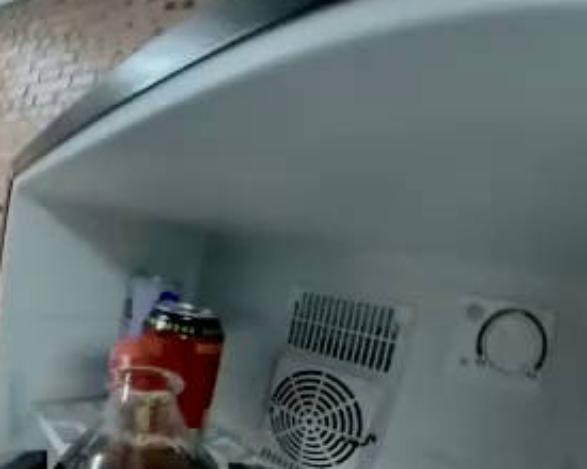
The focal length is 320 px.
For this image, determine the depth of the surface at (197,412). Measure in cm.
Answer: 21.0 cm
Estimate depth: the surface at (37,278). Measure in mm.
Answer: 203 mm
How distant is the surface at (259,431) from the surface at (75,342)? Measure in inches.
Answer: 7.6 in
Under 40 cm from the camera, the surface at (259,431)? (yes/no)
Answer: Yes
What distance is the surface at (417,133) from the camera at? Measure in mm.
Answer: 117 mm
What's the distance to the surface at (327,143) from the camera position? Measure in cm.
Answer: 13.5 cm
